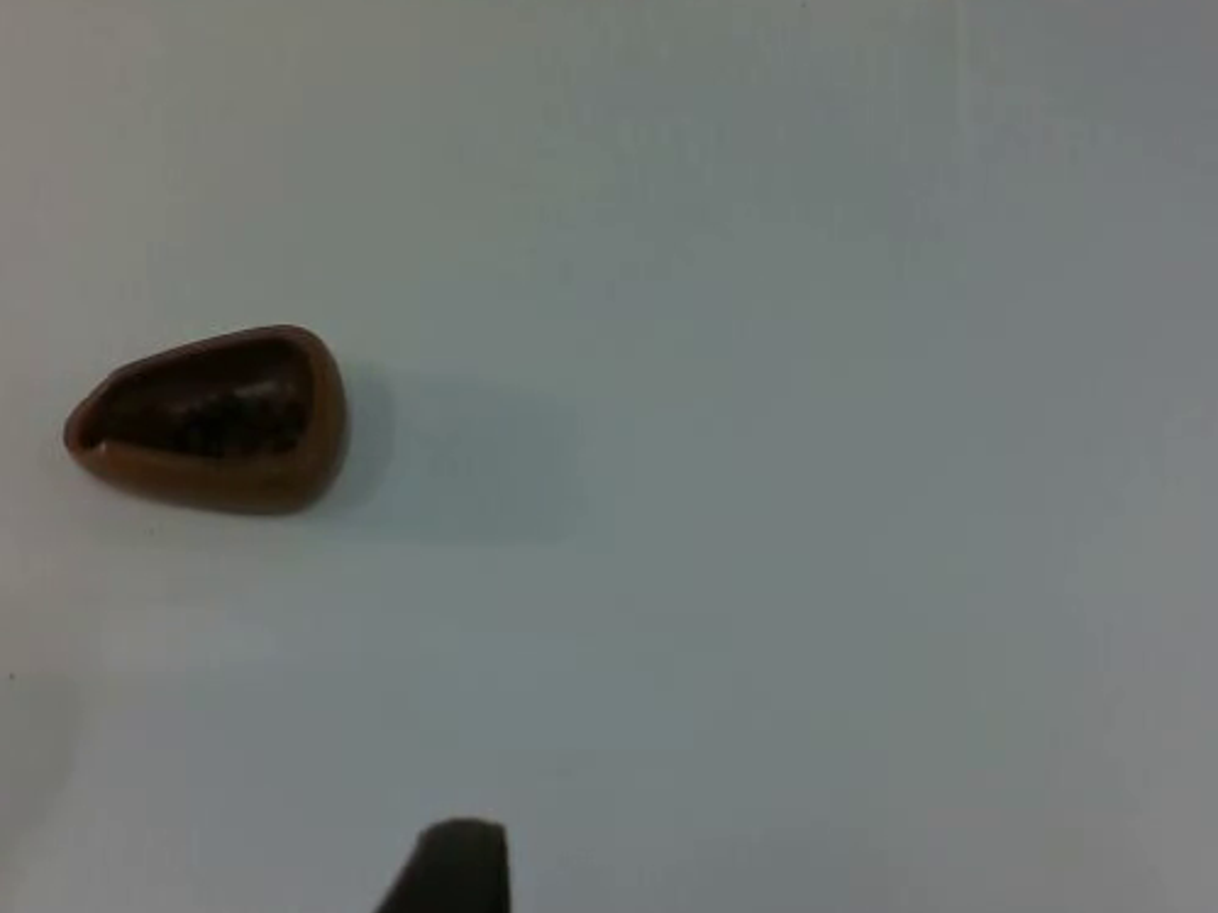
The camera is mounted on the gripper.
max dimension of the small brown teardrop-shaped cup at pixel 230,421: 9 centimetres
